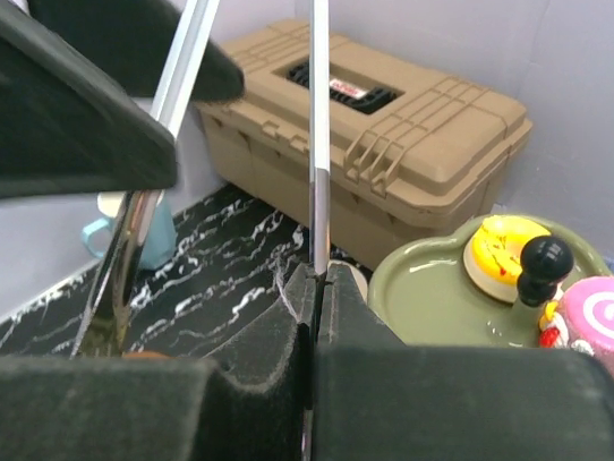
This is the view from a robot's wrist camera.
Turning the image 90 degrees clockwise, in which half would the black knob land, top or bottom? bottom
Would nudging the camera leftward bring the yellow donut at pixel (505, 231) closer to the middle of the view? no
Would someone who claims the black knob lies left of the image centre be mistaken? yes
